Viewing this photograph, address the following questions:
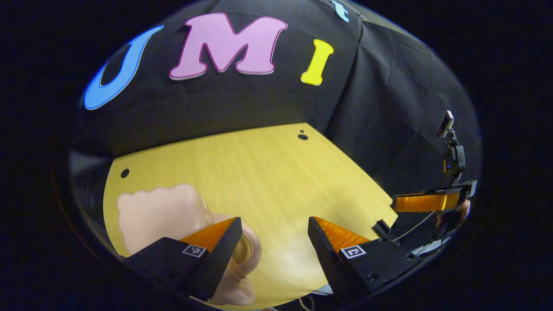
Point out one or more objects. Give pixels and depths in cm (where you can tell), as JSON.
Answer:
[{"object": "wooden table", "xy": [259, 172], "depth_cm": 41.9}, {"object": "small pale pink suitcase", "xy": [156, 211]}, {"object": "black clip", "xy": [379, 227]}]

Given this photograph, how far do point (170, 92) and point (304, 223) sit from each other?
0.575 m

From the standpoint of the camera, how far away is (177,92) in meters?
0.298

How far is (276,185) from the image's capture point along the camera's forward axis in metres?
0.394

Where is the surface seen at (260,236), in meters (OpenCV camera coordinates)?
(-0.042, 0.200, 0.266)

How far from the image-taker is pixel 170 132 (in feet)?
1.278

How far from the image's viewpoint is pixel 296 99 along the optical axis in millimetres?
591

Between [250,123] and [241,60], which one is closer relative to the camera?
[241,60]

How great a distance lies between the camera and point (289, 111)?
626mm

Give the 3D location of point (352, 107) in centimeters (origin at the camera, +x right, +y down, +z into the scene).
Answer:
(46.3, -36.7, 74.5)

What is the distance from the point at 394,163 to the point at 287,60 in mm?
918

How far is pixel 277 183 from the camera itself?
1.317 ft

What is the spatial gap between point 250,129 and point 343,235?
583 millimetres

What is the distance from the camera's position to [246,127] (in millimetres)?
579

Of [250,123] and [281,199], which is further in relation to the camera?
[250,123]

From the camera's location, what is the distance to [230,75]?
359mm

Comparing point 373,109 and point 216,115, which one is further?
point 373,109

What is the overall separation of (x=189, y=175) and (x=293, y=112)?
21.45 inches
